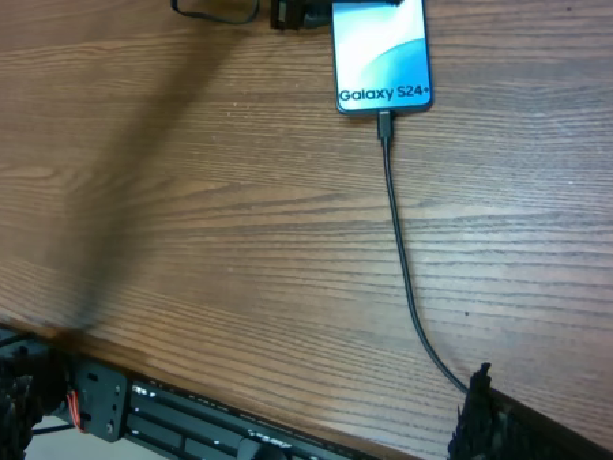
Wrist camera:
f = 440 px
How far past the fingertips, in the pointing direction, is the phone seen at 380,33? 12.9 inches
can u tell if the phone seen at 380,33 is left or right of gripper Right
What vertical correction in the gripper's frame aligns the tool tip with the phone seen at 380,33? 3.1 inches up
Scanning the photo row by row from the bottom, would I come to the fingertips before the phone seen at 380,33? Yes
